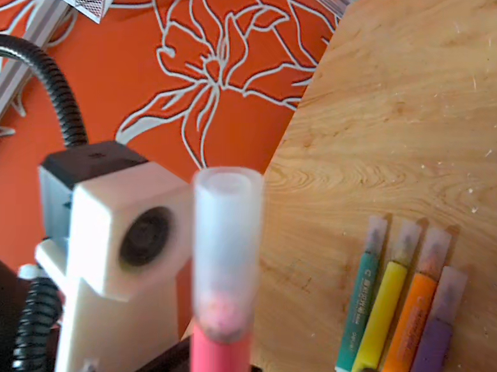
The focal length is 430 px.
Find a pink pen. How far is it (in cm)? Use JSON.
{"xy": [229, 188], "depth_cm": 9.2}
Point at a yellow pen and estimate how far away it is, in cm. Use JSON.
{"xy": [403, 247], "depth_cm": 34.9}
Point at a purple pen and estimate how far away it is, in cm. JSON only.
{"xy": [437, 335], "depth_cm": 28.2}
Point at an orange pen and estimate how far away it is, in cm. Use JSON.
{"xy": [429, 274], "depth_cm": 31.5}
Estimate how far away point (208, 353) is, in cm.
10.1
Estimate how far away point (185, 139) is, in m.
0.749
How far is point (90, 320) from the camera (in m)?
0.136
